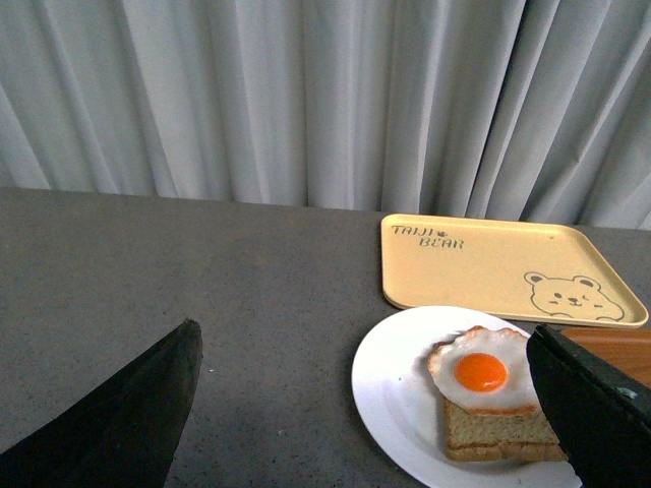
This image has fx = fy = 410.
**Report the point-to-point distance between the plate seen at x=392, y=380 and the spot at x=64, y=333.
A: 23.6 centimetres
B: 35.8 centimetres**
B: 35.8 centimetres

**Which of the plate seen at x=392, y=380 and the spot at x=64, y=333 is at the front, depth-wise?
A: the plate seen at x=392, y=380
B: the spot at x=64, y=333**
A: the plate seen at x=392, y=380

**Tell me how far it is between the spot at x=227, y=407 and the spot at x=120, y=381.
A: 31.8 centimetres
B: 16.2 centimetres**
A: 31.8 centimetres

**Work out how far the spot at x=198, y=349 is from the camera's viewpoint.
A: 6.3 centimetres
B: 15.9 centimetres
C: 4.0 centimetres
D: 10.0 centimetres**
D: 10.0 centimetres

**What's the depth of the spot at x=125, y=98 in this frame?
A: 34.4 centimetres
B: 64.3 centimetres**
B: 64.3 centimetres

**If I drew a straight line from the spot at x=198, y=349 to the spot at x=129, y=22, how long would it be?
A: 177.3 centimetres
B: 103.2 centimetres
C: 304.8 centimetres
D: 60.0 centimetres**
D: 60.0 centimetres

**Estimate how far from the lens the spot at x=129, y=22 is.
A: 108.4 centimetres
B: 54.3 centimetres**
B: 54.3 centimetres

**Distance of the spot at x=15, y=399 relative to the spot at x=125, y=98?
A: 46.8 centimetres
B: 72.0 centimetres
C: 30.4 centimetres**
A: 46.8 centimetres

